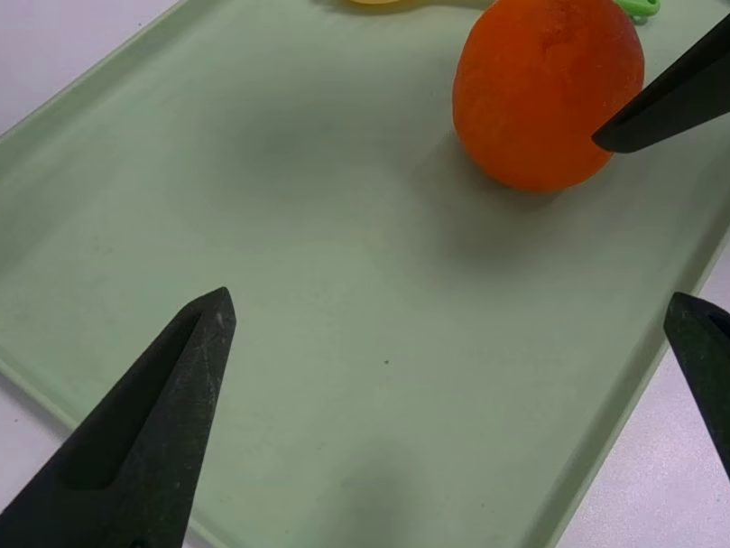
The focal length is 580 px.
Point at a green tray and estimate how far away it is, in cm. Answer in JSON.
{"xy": [241, 161], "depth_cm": 25.8}
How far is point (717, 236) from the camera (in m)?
0.26
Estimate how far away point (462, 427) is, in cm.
22.2
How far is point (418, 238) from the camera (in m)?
0.25
